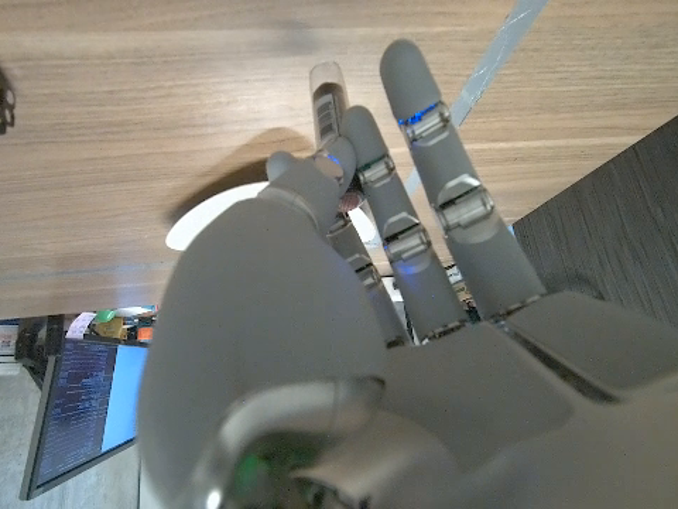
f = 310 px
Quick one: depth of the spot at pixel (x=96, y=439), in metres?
0.935 m

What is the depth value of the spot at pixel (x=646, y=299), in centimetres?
101.9 cm

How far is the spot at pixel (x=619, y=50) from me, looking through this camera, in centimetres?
23.5 cm

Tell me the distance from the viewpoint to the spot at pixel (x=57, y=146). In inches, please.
8.9 in

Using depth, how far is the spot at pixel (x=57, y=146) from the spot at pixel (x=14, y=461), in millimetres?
1580 mm

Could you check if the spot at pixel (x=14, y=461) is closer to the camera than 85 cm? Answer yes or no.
No

